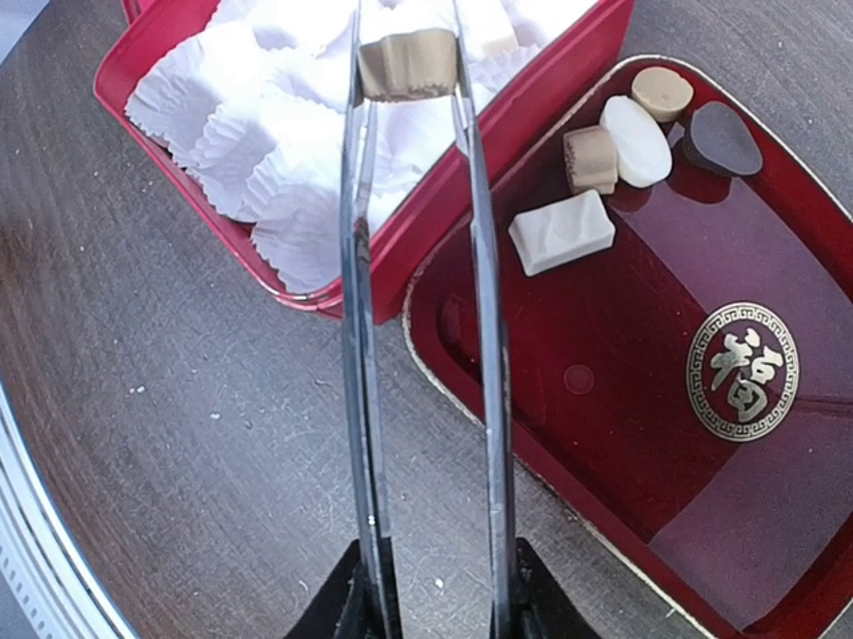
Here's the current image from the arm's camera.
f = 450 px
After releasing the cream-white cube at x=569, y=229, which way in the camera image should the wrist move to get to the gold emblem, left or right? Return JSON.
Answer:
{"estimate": "right"}
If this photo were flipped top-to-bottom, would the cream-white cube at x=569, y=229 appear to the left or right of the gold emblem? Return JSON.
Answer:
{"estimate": "left"}
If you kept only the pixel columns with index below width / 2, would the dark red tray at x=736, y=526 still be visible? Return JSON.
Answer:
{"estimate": "no"}
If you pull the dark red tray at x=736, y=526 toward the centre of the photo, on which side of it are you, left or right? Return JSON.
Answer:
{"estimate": "left"}
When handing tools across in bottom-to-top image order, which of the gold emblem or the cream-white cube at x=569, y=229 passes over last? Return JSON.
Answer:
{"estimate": "the cream-white cube"}
